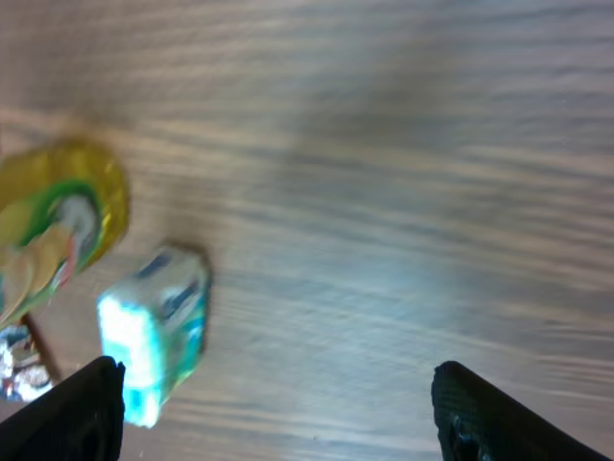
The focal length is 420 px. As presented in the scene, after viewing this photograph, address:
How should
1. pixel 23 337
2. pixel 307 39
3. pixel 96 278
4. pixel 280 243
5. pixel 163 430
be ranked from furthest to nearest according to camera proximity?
pixel 163 430
pixel 23 337
pixel 96 278
pixel 280 243
pixel 307 39

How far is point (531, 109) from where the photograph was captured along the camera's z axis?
0.15 metres

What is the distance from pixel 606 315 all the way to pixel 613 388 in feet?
0.13

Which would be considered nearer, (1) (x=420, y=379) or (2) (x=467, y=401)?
(2) (x=467, y=401)

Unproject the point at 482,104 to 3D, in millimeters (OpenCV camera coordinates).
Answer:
(64, -46, 153)

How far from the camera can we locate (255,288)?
210 mm

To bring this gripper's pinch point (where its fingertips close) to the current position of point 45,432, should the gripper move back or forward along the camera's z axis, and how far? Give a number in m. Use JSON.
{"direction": "back", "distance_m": 0.031}

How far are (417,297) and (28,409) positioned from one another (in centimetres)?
15.9

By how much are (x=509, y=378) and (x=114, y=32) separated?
236 mm

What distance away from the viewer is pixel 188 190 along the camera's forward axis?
0.19 meters

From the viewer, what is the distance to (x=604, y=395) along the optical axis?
0.19 m

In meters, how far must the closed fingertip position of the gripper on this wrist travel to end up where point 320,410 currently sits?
0.16

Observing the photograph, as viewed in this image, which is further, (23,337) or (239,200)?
(23,337)

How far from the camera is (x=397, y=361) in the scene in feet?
0.69

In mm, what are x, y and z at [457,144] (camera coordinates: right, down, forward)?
(57, -33, 160)

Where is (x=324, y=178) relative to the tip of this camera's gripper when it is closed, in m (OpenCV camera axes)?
(0.012, -0.057, 0.083)

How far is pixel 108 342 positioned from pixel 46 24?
0.459 ft

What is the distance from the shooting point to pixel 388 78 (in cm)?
15.5

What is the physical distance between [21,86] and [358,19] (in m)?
0.16

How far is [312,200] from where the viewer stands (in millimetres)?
183

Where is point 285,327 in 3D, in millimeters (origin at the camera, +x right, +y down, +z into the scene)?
(-11, 50, 217)

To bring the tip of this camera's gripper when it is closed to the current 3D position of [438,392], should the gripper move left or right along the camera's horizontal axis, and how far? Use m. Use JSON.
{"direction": "right", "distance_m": 0.034}

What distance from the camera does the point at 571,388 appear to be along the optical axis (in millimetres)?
196

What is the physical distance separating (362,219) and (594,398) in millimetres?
137

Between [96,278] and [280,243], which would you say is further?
[96,278]

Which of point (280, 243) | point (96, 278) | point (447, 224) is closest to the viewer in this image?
point (447, 224)

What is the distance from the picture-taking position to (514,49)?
143mm
